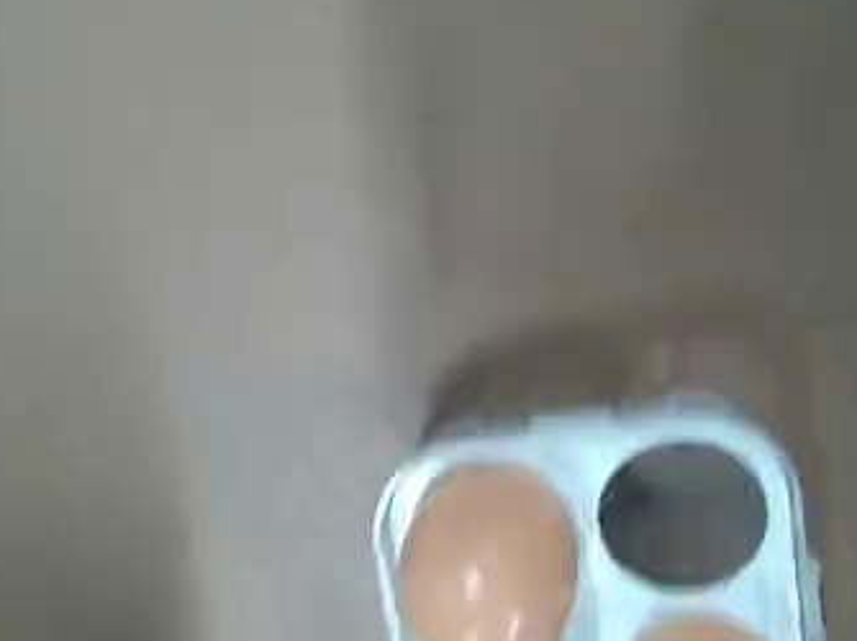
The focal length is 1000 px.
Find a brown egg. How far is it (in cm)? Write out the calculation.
Location: (488, 557)
Edge pixels: (404, 546), (574, 595)
Span in pixels = sqrt((574 - 404)**2 + (595 - 546)**2) = 177 px
Actual span ~ 4.1 cm
Depth = focal length * actual span / span in pixels = 1000 * 4.1 / 177 = 23.2 cm
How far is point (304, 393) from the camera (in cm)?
27.5
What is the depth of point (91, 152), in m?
0.265
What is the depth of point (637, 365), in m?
0.266
